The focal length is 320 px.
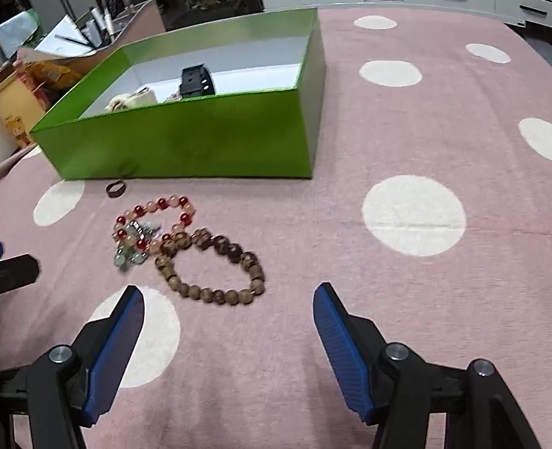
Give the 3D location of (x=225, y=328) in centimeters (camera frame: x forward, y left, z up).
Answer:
(17.1, 2.7, -5.9)

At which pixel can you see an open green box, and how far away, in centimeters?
(184, 146), 22.7 centimeters

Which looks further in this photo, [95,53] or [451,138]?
[95,53]

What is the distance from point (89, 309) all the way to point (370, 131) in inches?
10.21

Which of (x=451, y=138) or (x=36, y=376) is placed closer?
(x=36, y=376)

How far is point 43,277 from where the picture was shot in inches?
8.39

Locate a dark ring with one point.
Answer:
(115,189)

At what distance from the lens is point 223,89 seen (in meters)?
0.346

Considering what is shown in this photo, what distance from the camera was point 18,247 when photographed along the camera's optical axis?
0.242 metres

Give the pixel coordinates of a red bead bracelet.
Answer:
[160, 203]

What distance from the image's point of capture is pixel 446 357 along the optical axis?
138 mm

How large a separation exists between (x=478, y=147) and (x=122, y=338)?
275mm

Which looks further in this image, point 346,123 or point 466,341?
point 346,123

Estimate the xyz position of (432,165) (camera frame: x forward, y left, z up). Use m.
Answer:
(0.220, -0.120, 0.043)

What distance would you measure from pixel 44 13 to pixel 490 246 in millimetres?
3445

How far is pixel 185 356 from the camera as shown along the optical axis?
6.39 inches

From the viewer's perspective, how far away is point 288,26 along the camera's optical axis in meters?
0.315

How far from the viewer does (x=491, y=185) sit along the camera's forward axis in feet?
0.649

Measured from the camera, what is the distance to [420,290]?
0.540 feet

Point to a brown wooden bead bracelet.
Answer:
(215, 294)

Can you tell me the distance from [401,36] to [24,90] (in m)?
0.576
